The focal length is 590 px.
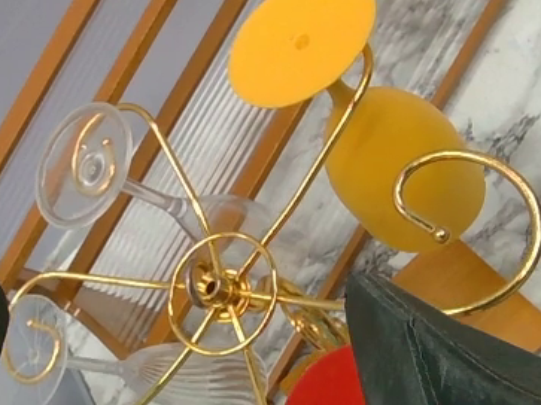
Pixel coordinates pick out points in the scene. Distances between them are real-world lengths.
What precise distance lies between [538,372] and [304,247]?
528 millimetres

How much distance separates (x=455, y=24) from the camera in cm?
61.6

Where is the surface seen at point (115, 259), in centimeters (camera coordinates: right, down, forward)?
(-20.0, 7.4, 73.5)

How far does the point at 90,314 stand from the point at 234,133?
0.21 m

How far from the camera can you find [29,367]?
10.79 inches

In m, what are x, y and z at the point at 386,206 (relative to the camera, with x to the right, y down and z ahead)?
(0.064, 0.002, 0.336)

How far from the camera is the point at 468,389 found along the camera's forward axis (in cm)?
8.6

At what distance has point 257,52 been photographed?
283 mm

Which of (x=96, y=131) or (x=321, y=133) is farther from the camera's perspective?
(x=321, y=133)

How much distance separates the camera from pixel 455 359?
0.09 metres

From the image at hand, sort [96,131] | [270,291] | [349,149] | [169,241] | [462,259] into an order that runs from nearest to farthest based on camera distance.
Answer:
[270,291]
[96,131]
[349,149]
[462,259]
[169,241]

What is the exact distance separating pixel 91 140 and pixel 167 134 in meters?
0.25

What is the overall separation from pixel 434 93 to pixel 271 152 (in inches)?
8.55

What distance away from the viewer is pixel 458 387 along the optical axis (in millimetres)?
90

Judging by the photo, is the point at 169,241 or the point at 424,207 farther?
the point at 169,241

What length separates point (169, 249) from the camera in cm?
70.2

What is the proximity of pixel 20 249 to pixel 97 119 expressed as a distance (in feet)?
0.44

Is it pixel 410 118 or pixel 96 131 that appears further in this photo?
pixel 410 118

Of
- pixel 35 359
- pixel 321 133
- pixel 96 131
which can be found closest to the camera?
pixel 35 359

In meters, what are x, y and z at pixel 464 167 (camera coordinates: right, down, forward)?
(0.111, -0.020, 0.353)

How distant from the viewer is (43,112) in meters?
0.43

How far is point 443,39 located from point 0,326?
1.875ft

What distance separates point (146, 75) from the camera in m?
0.57
